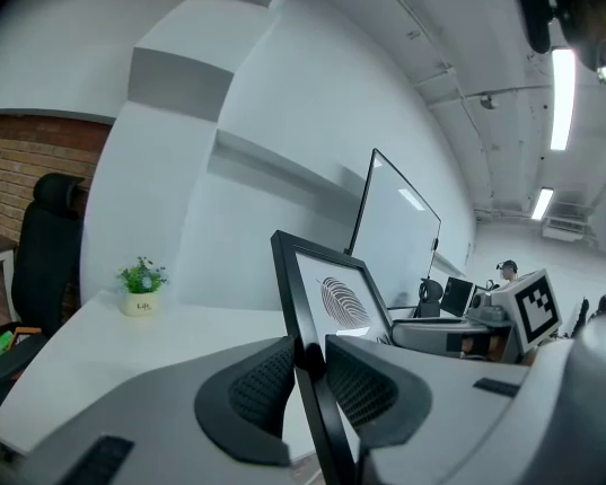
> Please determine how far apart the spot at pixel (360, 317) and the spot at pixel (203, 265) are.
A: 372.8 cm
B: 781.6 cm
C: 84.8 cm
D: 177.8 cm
C
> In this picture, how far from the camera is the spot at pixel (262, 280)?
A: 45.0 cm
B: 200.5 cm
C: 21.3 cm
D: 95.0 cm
D
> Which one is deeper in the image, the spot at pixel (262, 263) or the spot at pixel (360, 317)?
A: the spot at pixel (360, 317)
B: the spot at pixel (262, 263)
B
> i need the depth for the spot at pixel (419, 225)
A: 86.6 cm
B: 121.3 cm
B
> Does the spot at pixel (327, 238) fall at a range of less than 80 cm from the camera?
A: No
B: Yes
A
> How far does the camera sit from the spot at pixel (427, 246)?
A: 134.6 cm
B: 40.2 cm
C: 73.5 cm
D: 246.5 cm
A
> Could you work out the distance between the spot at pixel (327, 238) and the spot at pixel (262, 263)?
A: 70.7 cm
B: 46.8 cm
B
